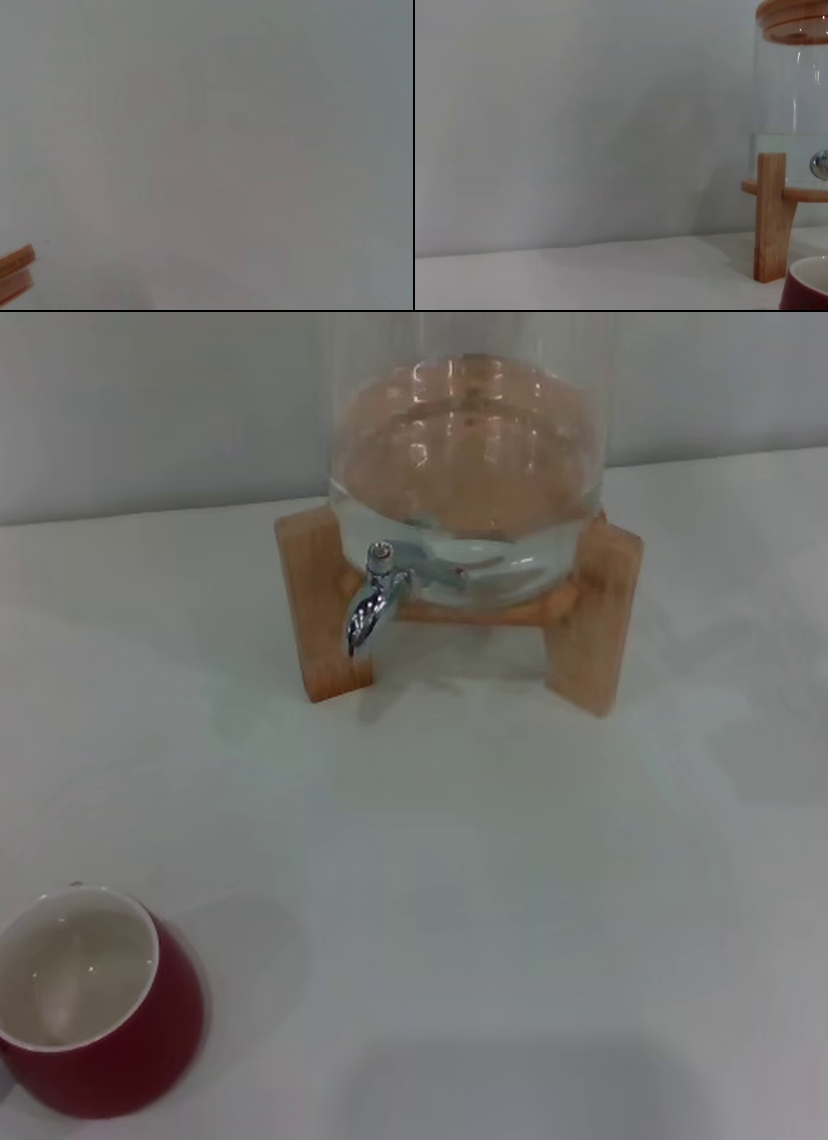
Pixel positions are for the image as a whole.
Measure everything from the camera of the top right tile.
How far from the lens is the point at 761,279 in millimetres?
423

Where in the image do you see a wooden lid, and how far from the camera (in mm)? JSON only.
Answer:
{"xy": [795, 19], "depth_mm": 436}

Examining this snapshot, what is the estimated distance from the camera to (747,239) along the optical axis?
0.595m

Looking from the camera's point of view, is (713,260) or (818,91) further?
(713,260)

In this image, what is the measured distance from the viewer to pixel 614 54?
542 millimetres

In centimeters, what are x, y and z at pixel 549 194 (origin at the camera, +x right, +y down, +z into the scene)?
(-9.2, 5.2, 53.7)

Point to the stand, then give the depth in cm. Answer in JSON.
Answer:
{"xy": [770, 215], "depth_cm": 41.9}

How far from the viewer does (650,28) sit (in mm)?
554

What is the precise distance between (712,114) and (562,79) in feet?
0.769

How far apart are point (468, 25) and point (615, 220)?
322mm

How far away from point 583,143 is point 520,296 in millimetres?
228

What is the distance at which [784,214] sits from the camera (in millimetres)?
433

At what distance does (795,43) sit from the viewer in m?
0.451

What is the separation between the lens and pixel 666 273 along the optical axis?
44.4 centimetres

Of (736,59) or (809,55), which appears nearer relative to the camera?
(809,55)

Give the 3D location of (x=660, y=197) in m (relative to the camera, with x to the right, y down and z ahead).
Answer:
(0.064, 0.061, 0.587)

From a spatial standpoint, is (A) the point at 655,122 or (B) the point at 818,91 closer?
(B) the point at 818,91

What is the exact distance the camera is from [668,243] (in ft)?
1.836

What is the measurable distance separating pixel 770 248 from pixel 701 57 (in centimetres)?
29.5
